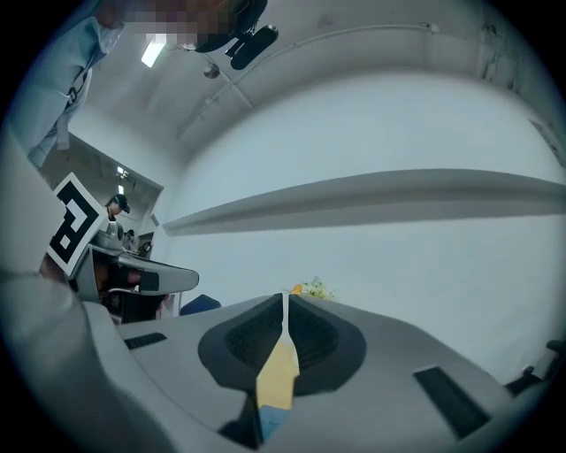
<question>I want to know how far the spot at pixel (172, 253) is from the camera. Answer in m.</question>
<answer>About 1.509 m.</answer>
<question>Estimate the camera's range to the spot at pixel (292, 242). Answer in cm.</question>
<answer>About 74.0 cm.</answer>
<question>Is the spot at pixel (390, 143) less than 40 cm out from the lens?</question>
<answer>No.</answer>
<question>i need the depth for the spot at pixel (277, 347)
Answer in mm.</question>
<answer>About 498 mm.</answer>
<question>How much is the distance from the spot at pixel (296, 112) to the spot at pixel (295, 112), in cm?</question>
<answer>About 1.2 cm.</answer>
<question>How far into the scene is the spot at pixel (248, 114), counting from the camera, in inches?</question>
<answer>About 60.9 in.</answer>
